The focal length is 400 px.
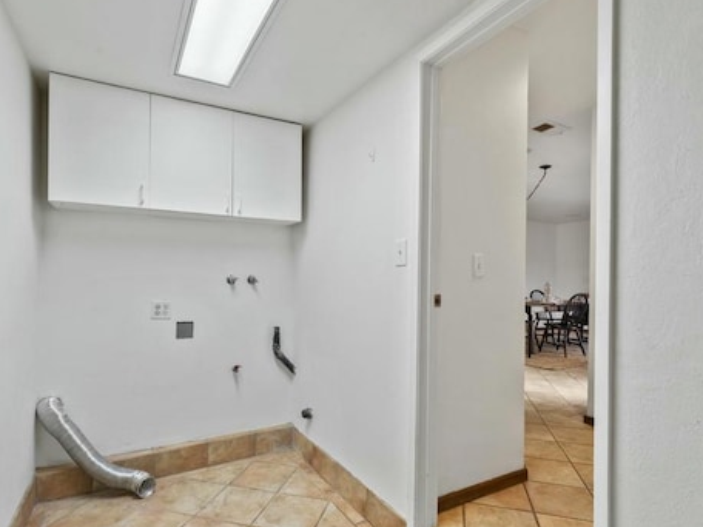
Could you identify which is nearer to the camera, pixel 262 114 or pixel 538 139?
pixel 262 114

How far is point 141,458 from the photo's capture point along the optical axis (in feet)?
7.46

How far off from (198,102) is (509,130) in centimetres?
174

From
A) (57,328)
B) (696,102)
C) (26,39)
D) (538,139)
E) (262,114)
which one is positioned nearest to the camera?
(696,102)

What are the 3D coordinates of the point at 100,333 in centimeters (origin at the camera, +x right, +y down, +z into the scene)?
(-145, 41, 227)

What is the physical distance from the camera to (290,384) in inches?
111

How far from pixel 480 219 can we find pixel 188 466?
223 centimetres

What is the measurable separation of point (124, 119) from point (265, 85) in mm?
780

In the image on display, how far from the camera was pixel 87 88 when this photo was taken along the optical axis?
2074mm

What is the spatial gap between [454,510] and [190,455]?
1591 millimetres

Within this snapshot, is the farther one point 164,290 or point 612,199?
point 164,290

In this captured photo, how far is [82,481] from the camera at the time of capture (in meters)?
2.11

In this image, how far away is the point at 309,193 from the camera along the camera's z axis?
2682mm

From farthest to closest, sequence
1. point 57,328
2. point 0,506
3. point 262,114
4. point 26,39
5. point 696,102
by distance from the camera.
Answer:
point 262,114 > point 57,328 > point 26,39 > point 0,506 > point 696,102

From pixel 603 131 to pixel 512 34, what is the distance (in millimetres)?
1302

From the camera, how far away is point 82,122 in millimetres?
2056

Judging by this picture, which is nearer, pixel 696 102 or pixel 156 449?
pixel 696 102

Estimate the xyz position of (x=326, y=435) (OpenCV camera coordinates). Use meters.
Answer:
(-0.15, 1.03, 2.35)

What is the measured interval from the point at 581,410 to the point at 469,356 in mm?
1989

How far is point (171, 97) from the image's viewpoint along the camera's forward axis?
2.31 metres

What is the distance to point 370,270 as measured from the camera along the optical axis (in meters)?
2.01

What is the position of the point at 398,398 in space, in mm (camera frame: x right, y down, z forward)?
(210, 610, 1780)

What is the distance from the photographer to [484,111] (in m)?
2.01
